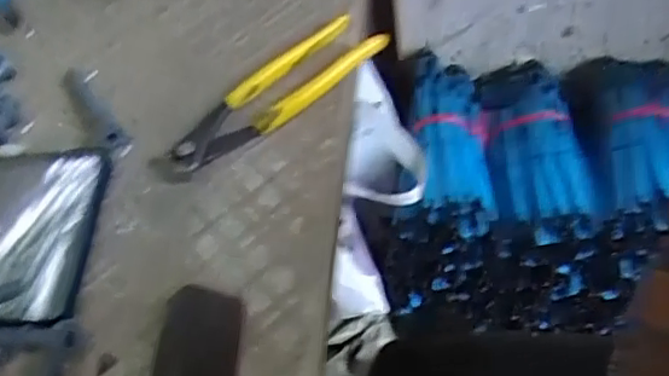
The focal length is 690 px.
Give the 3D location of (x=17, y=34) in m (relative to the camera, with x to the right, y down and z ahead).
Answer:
(-0.262, -0.127, 0.549)

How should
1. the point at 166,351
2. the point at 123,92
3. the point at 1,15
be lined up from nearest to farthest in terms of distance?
the point at 166,351 < the point at 123,92 < the point at 1,15

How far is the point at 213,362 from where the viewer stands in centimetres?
37.7

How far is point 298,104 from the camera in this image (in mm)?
456

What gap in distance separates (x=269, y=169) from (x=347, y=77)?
0.082 metres

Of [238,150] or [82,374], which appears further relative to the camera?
[238,150]

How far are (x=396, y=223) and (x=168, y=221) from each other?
44.4cm

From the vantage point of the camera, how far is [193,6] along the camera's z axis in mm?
538

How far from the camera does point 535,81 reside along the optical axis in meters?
0.948

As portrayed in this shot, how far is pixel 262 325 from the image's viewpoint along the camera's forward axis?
378 millimetres

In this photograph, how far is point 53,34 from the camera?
53.4 cm

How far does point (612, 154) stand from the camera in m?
0.836

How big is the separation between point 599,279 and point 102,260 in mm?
644

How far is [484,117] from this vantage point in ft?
2.988

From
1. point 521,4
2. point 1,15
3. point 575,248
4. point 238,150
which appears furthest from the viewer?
point 521,4

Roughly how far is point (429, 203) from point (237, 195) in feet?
1.338

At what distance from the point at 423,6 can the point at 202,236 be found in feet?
1.774

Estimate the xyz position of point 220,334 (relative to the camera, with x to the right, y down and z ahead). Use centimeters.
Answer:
(-6.4, 8.1, 38.0)

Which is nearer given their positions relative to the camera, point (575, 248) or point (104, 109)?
point (104, 109)

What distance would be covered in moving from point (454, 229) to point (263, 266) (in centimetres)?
45.5

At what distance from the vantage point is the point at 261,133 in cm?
45.2

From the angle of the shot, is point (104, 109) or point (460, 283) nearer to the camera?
point (104, 109)

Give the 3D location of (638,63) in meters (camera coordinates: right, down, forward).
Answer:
(0.393, -0.162, 0.959)
